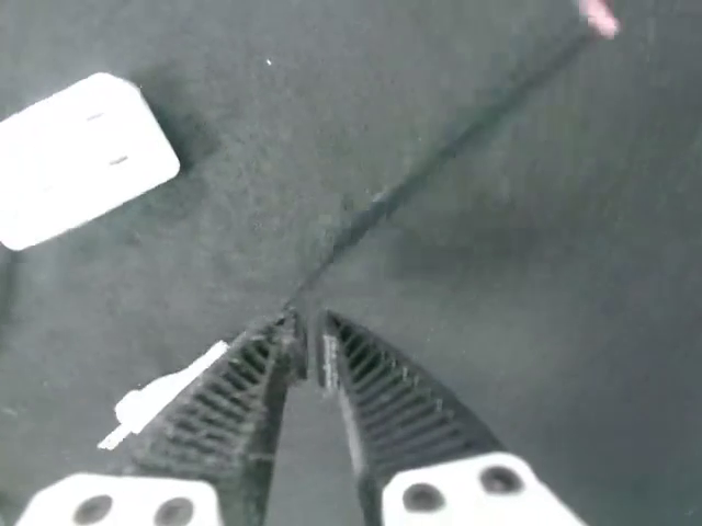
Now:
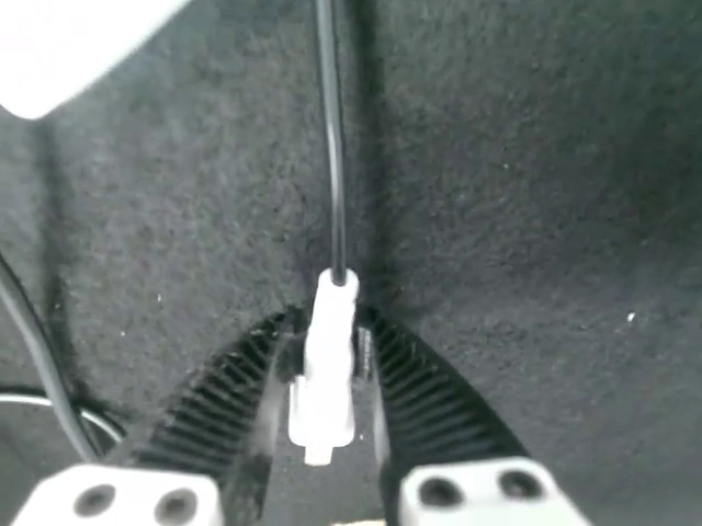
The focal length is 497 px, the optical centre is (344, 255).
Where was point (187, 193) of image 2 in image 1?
[94, 305]
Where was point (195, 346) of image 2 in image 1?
[65, 426]
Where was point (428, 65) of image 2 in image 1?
[262, 254]
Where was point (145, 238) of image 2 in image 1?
[54, 332]
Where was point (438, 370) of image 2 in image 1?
on the gripper
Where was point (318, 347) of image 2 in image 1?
hidden
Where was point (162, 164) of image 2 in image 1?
[83, 283]
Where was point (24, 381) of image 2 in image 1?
out of view
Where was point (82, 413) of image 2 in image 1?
out of view
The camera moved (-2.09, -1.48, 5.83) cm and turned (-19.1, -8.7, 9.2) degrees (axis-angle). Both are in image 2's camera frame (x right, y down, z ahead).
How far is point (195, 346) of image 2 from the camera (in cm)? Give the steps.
In image 1: (65, 426)
Lens distortion: small
Without the rotation = (65, 426) rotated by (19.1, 8.7, -9.2) degrees = (185, 280)
Disparity in y = 280 - 346 = -66 px
Pixels from centre = 280 - 255 = 25 px
Depth = (focal length * move down - pixels from centre * move ahead) / disparity = (497 * (-1.48) - 25 * 5.83) / (-66) = (-735.56 - 145.75) / (-66) = -881.31 / (-66) = 13.4 cm
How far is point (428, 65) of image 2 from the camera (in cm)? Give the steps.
In image 1: (262, 254)
Lens distortion: small
Without the rotation = (262, 254) rotated by (19.1, 8.7, -9.2) degrees = (323, 91)
Disparity in x = 323 - 428 = -105 px
Pixels from centre = 323 - 344 = -21 px
Depth = (focal length * move right - pixels from centre * move ahead) / disparity = (497 * (-2.09) - (-21) * 5.83) / (-105) = (-1038.73 - (-122.43)) / (-105) = -916.3 / (-105) = 8.7 cm
